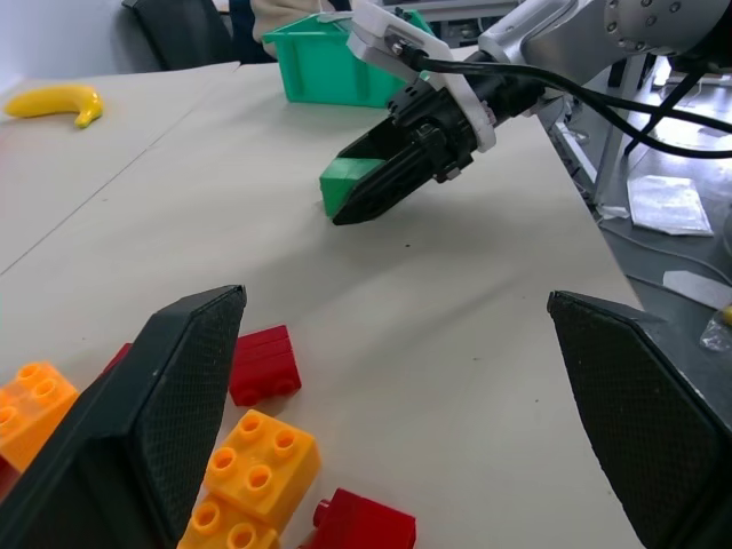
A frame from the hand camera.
The point at x=173, y=400 is it farther from camera than the point at x=394, y=42?
(a) No (b) Yes
(a) No
What's the camera's distance to the point at x=345, y=153?
(a) 70.4 cm (b) 33.9 cm
(b) 33.9 cm
The point at x=394, y=42 is how far from the point at x=345, y=153?
(a) 9.3 cm (b) 1.0 cm (c) 2.0 cm (d) 4.4 cm
(a) 9.3 cm
How far off is the point at x=348, y=325 from whoever took this picture?
(a) 24.0 cm (b) 14.5 cm
(a) 24.0 cm
Give me the depth of the point at x=216, y=463.
(a) 15.9 cm (b) 7.2 cm (c) 10.7 cm
(a) 15.9 cm
